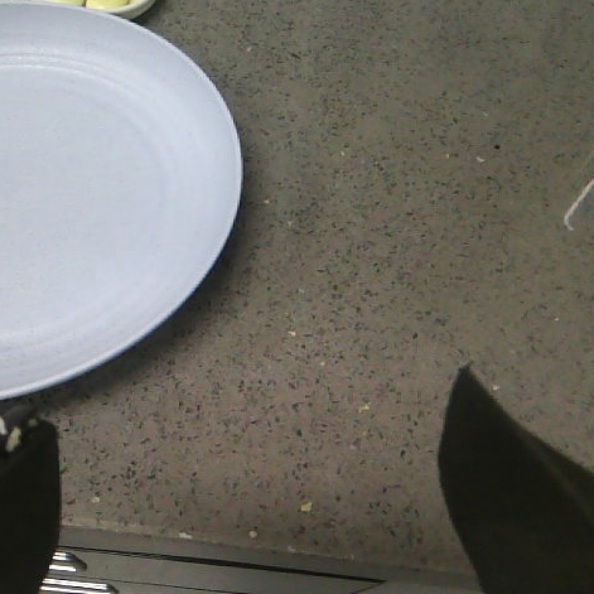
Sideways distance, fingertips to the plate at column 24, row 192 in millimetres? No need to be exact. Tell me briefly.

Maybe 106 mm to the left.

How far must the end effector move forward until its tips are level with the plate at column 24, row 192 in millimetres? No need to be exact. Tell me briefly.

About 200 mm along the axis.

